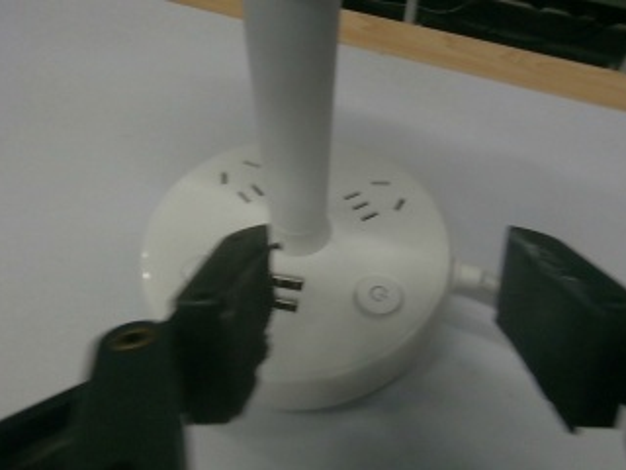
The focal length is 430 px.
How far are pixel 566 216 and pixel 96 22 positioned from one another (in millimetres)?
346

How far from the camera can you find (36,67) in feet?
0.94

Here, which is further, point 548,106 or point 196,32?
point 196,32

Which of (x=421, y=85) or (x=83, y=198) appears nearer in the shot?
(x=83, y=198)

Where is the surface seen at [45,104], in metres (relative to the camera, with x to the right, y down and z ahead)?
(-0.157, -0.077, 0.261)

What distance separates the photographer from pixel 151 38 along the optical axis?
313 mm

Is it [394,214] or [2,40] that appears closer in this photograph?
[394,214]

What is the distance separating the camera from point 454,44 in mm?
359

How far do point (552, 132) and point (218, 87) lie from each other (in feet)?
0.70

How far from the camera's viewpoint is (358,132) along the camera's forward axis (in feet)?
0.82

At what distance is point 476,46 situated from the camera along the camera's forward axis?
358 millimetres

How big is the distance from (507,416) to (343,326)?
0.235ft

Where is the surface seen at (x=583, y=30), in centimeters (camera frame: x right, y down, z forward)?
(107.5, -81.2, 160.0)

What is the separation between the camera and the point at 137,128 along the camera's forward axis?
249 mm

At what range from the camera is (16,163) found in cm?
23.0

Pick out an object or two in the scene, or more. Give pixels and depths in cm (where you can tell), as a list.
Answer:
- round power button [378,296]: 14.5 cm
- white stem [290,118]: 11.6 cm
- white cord [476,281]

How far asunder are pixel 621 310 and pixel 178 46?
12.51 inches

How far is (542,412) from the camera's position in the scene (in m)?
0.15
